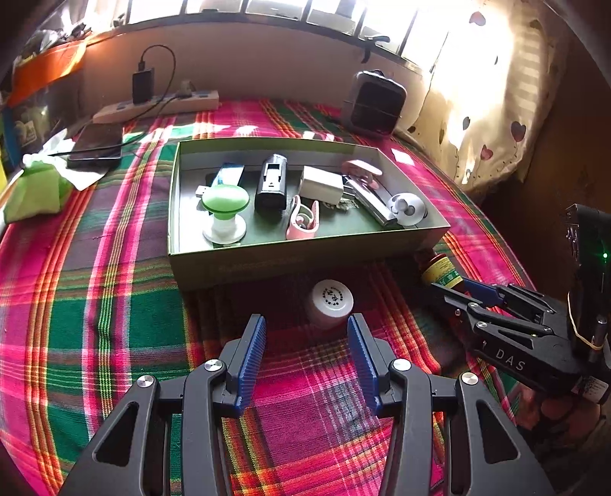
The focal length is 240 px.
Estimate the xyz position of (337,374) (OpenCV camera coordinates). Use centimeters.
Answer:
(1.9, 6.9, 12.8)

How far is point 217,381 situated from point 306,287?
0.10 metres

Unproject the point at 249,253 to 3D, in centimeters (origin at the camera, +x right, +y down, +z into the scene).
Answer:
(-3.1, -0.3, 12.8)

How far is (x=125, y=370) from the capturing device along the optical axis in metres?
0.09

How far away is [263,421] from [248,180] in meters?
0.21

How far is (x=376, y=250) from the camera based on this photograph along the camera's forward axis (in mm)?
179

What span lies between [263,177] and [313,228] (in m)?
0.07

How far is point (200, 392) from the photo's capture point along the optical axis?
6.1 centimetres

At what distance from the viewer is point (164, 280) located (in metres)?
0.14

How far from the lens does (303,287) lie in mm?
161

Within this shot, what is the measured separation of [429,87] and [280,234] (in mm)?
653

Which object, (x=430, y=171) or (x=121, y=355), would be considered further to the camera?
(x=430, y=171)

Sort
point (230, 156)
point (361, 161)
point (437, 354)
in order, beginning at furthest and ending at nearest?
1. point (361, 161)
2. point (230, 156)
3. point (437, 354)

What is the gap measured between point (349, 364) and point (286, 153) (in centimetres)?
21.7

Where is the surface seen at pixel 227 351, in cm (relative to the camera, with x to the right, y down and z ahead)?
(-3.2, 3.7, 8.7)

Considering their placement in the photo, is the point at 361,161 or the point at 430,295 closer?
the point at 430,295

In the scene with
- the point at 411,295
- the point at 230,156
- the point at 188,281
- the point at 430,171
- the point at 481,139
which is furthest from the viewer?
the point at 481,139

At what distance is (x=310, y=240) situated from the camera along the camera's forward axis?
5.47 inches

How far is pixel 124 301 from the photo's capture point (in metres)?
0.12

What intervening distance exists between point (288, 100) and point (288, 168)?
373 mm

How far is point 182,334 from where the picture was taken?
0.393ft

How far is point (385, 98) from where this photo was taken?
35.5cm
